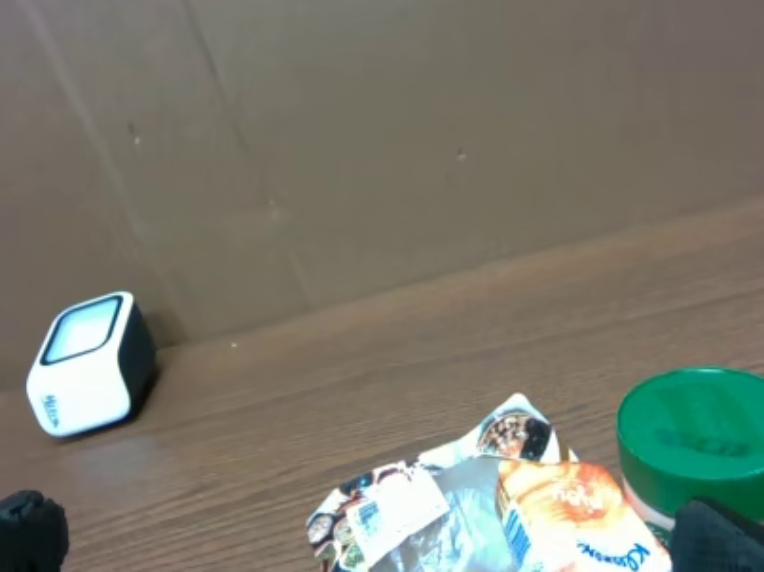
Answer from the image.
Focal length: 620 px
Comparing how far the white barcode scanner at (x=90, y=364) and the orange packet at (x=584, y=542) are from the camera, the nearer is the orange packet.
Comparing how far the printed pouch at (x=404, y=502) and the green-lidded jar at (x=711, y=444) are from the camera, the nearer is the green-lidded jar.
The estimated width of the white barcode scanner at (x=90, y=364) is 0.12 meters.
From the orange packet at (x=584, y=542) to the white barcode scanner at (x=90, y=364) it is 0.46 meters.
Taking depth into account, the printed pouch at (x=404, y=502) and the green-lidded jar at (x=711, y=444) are 0.15 meters apart.
